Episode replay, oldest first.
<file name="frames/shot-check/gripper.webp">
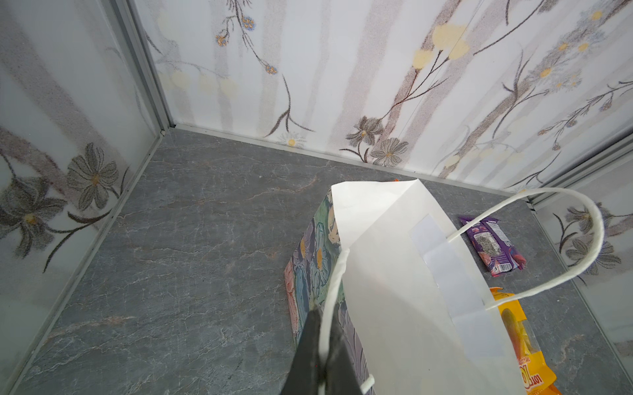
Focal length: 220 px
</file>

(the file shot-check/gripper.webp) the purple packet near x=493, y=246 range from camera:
554 millimetres
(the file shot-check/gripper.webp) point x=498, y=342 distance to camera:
176 millimetres
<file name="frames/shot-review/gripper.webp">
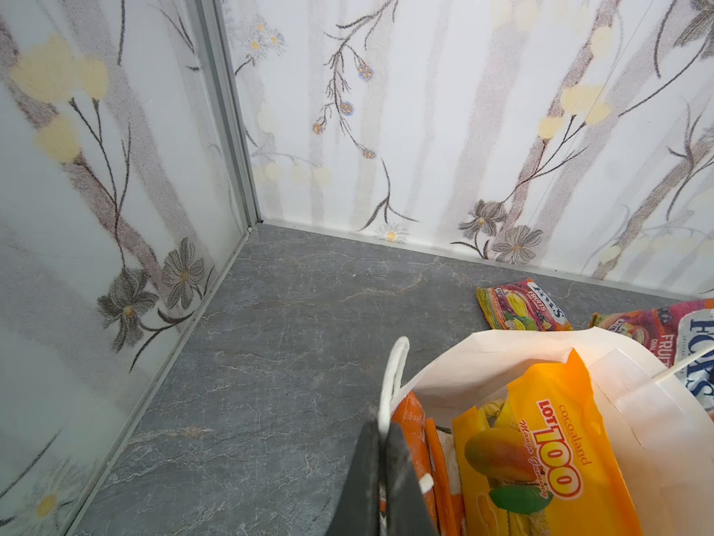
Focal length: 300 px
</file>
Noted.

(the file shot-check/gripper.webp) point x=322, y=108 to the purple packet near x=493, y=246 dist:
533 millimetres
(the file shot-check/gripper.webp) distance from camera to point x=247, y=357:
328 millimetres
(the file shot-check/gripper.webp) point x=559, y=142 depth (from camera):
612 millimetres
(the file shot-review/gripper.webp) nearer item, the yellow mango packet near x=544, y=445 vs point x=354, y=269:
The yellow mango packet near x=544, y=445
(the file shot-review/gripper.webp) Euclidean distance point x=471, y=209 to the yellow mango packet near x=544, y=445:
442 millimetres
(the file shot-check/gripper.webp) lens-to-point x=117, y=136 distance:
410 millimetres
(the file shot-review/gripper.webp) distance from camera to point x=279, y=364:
457 millimetres
